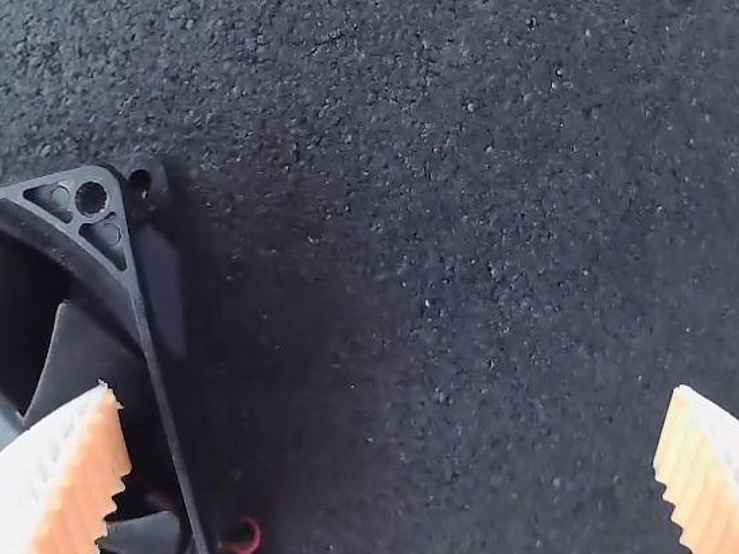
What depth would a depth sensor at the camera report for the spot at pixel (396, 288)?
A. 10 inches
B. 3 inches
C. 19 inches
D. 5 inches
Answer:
D
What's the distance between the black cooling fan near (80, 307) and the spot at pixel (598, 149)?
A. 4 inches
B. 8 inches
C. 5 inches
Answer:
A
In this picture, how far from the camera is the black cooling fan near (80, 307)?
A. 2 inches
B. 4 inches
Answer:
B
